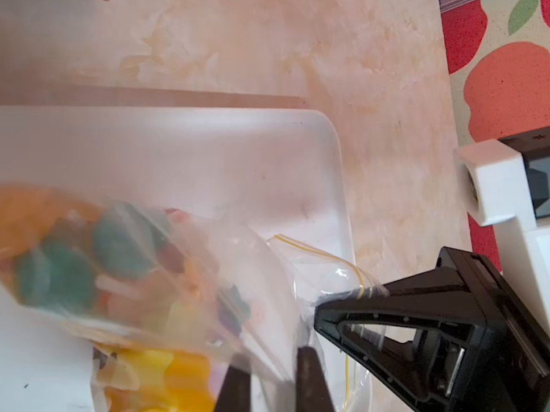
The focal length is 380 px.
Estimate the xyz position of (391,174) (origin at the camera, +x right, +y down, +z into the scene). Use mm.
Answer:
(136, -38, 454)

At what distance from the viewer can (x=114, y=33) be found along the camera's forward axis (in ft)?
0.717

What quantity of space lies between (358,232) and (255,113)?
17.2cm

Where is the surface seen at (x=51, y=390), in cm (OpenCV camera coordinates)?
(-10.8, 8.2, 19.1)

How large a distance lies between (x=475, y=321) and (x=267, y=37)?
24.5cm

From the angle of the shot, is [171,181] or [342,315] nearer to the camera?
[342,315]

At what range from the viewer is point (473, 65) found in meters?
0.649

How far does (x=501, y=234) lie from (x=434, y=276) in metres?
0.045

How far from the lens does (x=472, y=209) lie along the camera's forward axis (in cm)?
16.8

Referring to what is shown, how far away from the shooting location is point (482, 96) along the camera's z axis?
25.43 inches

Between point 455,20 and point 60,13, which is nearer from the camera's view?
point 60,13

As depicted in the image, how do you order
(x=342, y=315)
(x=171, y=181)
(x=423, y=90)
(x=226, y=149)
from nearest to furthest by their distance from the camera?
(x=342, y=315)
(x=171, y=181)
(x=226, y=149)
(x=423, y=90)

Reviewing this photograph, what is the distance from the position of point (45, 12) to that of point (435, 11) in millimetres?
571

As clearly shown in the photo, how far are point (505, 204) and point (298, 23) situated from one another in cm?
25.4

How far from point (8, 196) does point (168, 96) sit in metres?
0.108

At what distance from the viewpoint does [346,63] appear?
0.397 metres

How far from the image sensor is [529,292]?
18.2 centimetres

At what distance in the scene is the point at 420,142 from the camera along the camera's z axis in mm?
512

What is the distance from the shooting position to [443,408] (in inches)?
7.79

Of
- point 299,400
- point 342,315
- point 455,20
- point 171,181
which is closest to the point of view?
point 299,400

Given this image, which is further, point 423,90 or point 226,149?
point 423,90

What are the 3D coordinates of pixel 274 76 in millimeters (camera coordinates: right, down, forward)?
(-1, -105, 317)

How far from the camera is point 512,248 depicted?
17.9 cm
